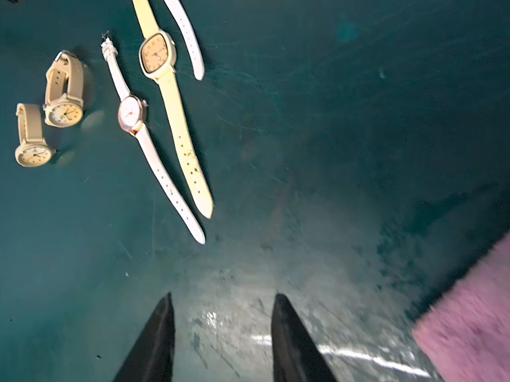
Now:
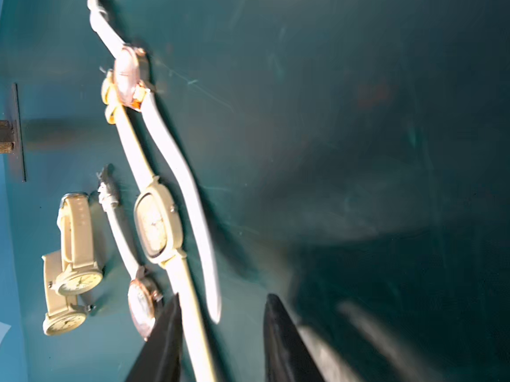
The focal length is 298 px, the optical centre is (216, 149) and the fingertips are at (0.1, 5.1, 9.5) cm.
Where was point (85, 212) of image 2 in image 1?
[78, 64]
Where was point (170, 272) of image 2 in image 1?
[161, 83]
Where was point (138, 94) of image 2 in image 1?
out of view
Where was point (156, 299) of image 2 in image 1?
[145, 105]
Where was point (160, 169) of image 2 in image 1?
[165, 24]
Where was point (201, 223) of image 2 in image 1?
[193, 46]
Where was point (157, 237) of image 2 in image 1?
[156, 61]
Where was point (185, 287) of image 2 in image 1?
[172, 89]
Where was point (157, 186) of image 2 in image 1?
[163, 30]
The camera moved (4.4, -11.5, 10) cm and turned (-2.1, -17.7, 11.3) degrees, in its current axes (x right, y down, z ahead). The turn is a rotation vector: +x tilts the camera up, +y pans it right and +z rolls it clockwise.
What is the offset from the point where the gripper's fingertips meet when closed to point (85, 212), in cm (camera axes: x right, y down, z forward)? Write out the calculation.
Match in image 1: (78, 64)
Lens distortion: small, but non-square pixels can throw off triangulation
Depth ≈ 22.3 cm
Right of the camera ≈ -9.8 cm
Down from the camera ≈ 4.4 cm
Offset = (right, down, depth) − fingertips = (-9.8, 4.4, 22.3) − (0.1, 5.1, 9.5) = (-9.9, -0.7, 12.8) cm
Between the fingers? no
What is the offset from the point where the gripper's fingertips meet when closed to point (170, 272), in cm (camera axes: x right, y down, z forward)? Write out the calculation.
Match in image 1: (161, 83)
Lens distortion: small
With the camera's turn undone = (161, 83) rotated by (2.1, 17.7, -11.3) degrees = (240, 75)
Shift in y = 75 − 272 = -197 px
Pixels from centre = 75 − 149 = -74 px
Depth = (focal length × move down − pixels from centre × move ahead) / shift = (298 × (-11.5) − (-74) × 10) / (-197) = (-3427 − (-740)) / (-197) = -2687 / (-197) = 13.6 cm
Right of the camera ≈ -2.1 cm
Down from the camera ≈ 5.3 cm
Offset = (right, down, depth) − fingertips = (-2.1, 5.3, 13.6) − (0.1, 5.1, 9.5) = (-2.2, 0.2, 4.1) cm
Between the fingers? no
